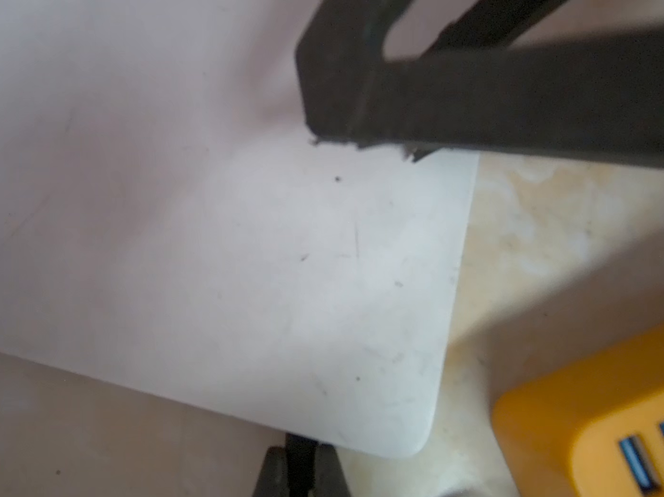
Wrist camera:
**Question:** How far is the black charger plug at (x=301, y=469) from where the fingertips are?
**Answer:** 0.4 centimetres.

